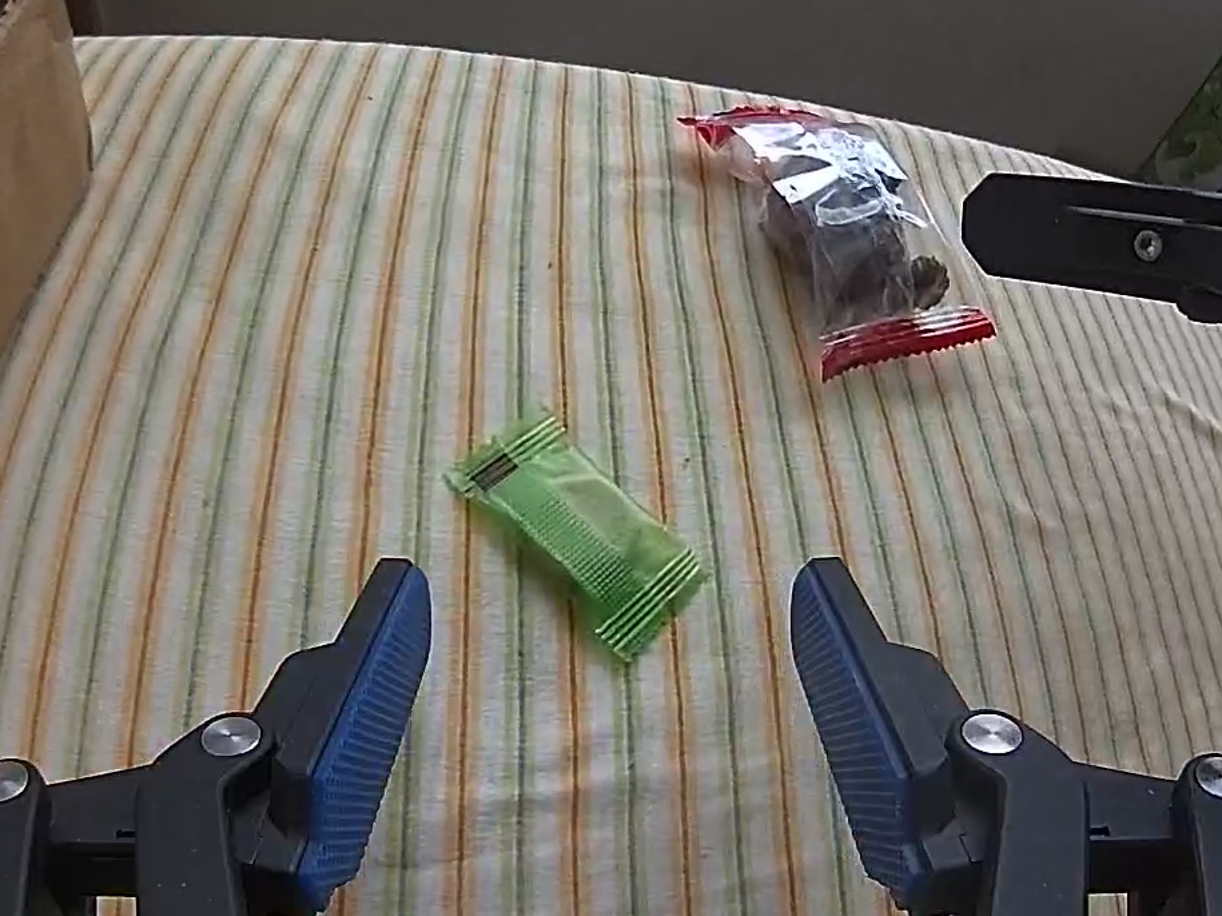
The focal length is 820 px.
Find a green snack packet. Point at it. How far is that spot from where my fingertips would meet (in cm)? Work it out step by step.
Where the fingertips would meet: at (608, 578), depth ≈ 13.1 cm
Green snack packet: at (637, 576), depth ≈ 14.4 cm
Ahead = object depth - fingertip depth = 14.4 - 13.1 = 1.3 cm
Right of the fingertips ≈ 0.5 cm
Down from the fingertips ≈ 0.3 cm
Total distance = √(ahead² + right² + down²) = √(1.3² + 0.5² + 0.3²) = 1.4 cm
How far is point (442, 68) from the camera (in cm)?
22.1
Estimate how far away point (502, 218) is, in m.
0.192
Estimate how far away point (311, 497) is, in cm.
14.1
